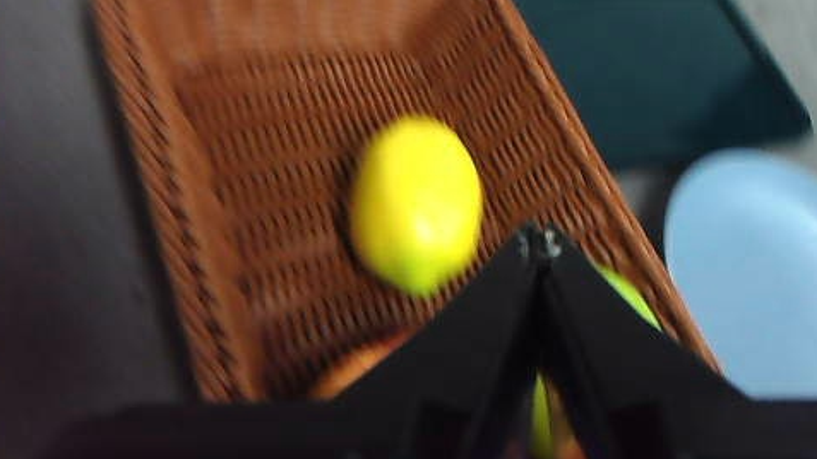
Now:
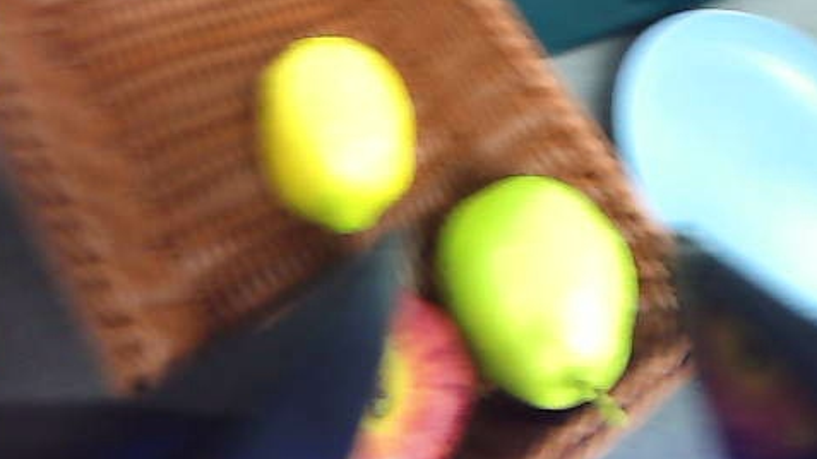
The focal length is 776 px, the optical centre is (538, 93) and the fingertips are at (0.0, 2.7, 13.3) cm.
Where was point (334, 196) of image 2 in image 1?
[414, 254]
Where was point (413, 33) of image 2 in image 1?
[489, 132]
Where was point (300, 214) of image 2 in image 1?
[377, 269]
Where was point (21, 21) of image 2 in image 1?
[167, 68]
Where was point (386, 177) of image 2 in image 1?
[457, 247]
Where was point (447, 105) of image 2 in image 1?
[512, 198]
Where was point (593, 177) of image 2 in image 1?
[646, 278]
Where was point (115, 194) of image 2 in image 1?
[216, 229]
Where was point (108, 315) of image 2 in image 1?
[210, 323]
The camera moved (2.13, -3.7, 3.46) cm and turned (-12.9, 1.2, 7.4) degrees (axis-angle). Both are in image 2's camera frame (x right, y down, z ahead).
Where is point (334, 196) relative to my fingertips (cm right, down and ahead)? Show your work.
Same point in image 1: (414, 254)
Lens distortion: small
Without the rotation = (414, 254) rotated by (12.9, -1.2, -7.4) degrees = (411, 93)
Shift in y = 93 − 196 = -103 px
Pixels from centre = 93 − 93 = 0 px
Depth = (focal length × move down − pixels from centre × move ahead) / shift = (776 × (-3.7) − 0 × 3.46) / (-103) = (-2871.2 − 0) / (-103) = -2871.2 / (-103) = 27.9 cm
Right of the camera = (x − centre x) × depth / focal length = (334 − 538) × 27.9 / 776 = -7.3 cm
Down from the camera = (y − centre y) × depth / focal length = (196 − 93) × 27.9 / 776 = 3.7 cm
From the fingertips = (right, down, depth) − fingertips = (-7.3, 3.7, 27.9) − (0.0, 2.7, 13.3) = (-7.3, 1.0, 14.6) cm
Is that point where the fingertips would close? no
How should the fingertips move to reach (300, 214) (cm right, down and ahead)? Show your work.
Same point in image 1: (377, 269)
Lens distortion: small
Without the rotation = (377, 269) rotated by (12.9, -1.2, -7.4) degrees = (377, 112)
Shift in y = 112 − 214 = -102 px
Pixels from centre = 112 − 93 = 19 px
Depth = (focal length × move down − pixels from centre × move ahead) / shift = (776 × (-3.7) − 19 × 3.46) / (-102) = (-2871.2 − 65.74) / (-102) = -2936.94 / (-102) = 28.8 cm
Right of the camera = (x − centre x) × depth / focal length = (300 − 538) × 28.8 / 776 = -8.8 cm
Down from the camera = (y − centre y) × depth / focal length = (214 − 93) × 28.8 / 776 = 4.5 cm
From the fingertips = (right, down, depth) − fingertips = (-8.8, 4.5, 28.8) − (0.0, 2.7, 13.3) = (-8.8, 1.8, 15.5) cm
Is that point where the fingertips would close? no
